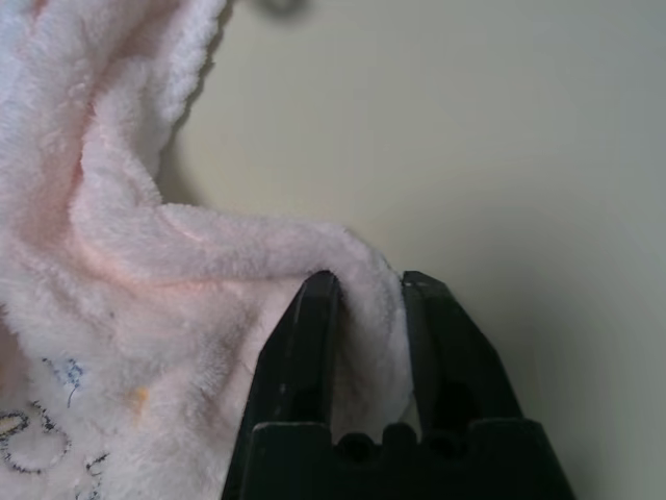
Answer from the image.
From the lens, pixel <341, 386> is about 11.7 centimeters away.
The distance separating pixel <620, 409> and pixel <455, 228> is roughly 7.1 centimeters.
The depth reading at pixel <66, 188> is 11.9 centimeters.
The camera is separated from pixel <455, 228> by 12.5 centimeters.
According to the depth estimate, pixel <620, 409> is 11.9 centimeters from the camera.
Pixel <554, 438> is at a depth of 11.8 centimeters.
